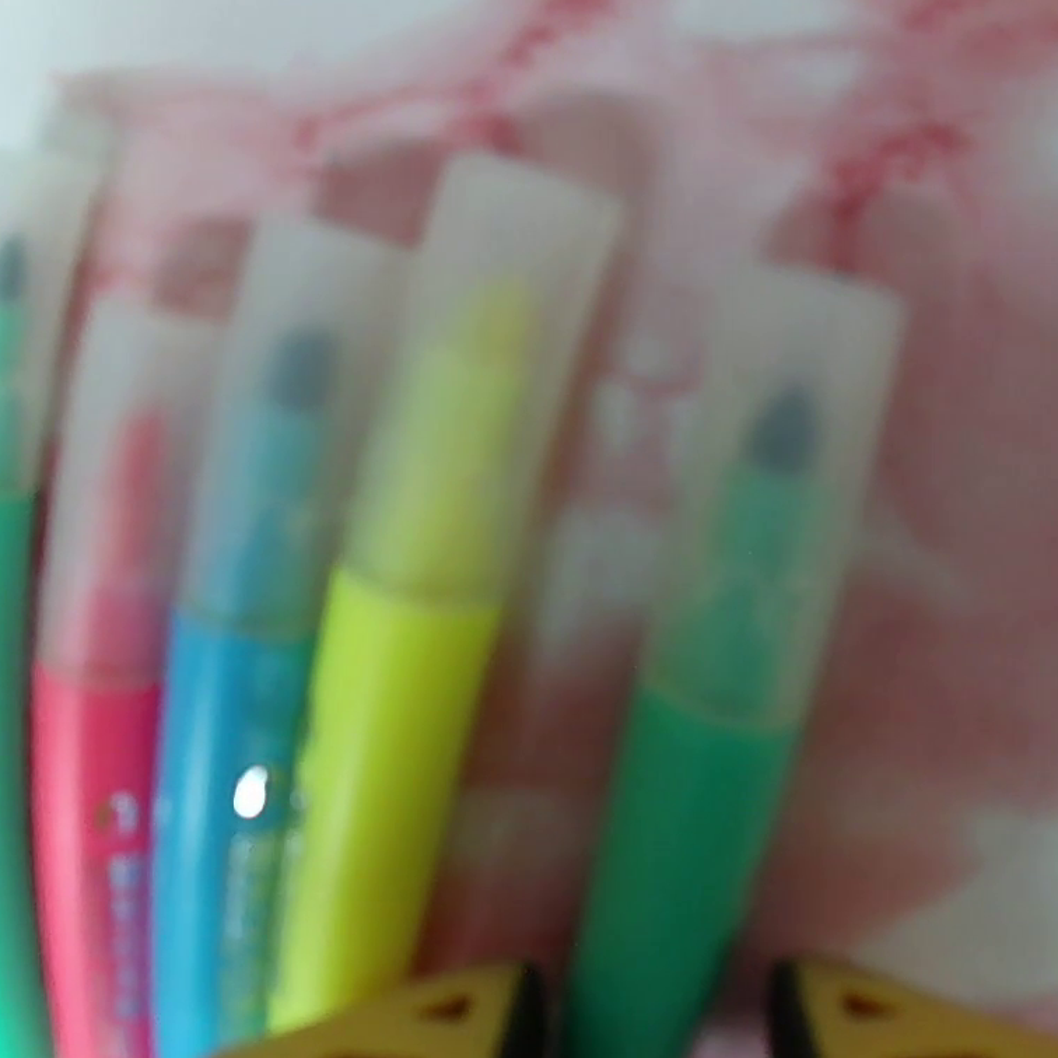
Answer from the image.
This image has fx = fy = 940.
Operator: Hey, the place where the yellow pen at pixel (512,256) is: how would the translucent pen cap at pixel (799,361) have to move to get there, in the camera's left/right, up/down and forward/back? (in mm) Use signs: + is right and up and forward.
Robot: [-25, 10, 0]
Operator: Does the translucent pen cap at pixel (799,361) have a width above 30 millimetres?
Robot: No.
